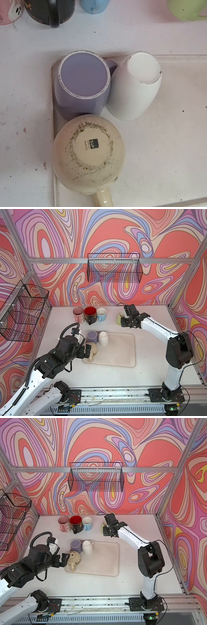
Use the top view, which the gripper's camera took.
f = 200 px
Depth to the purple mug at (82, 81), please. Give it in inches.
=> approx. 10.7 in
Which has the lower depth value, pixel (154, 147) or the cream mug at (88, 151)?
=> the cream mug at (88, 151)
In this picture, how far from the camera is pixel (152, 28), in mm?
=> approx. 454 mm
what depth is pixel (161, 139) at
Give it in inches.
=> approx. 13.9 in
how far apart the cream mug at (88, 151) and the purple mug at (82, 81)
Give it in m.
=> approx. 0.091 m
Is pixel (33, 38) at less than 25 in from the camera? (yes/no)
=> yes
